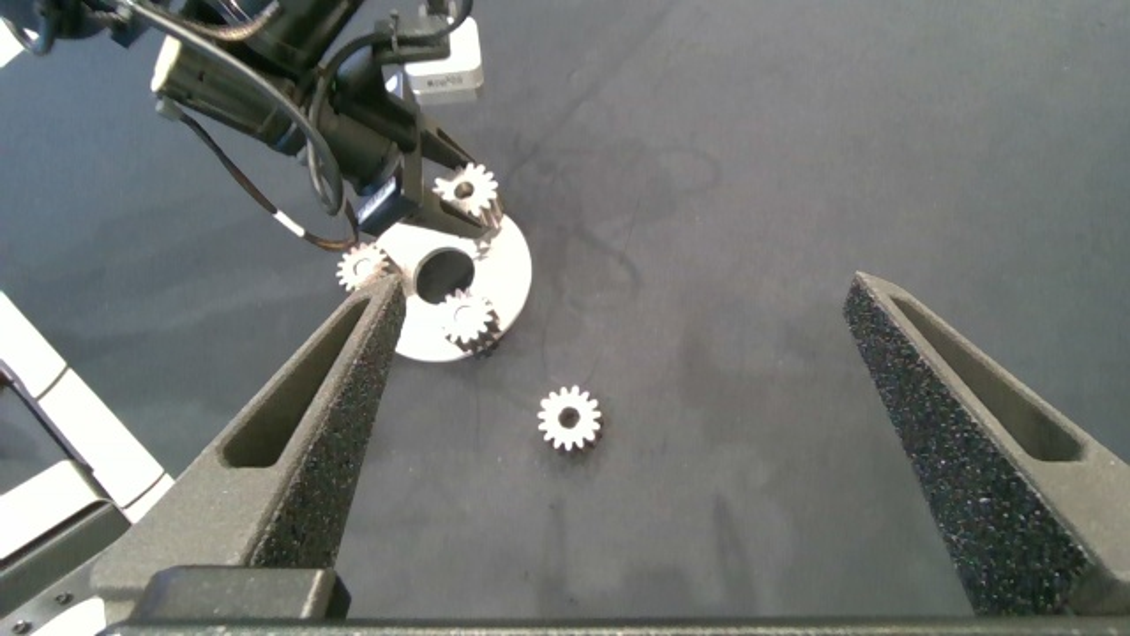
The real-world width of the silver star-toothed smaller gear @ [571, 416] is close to 4.1 centimeters.
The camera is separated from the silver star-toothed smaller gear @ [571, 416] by 39.0 centimeters.
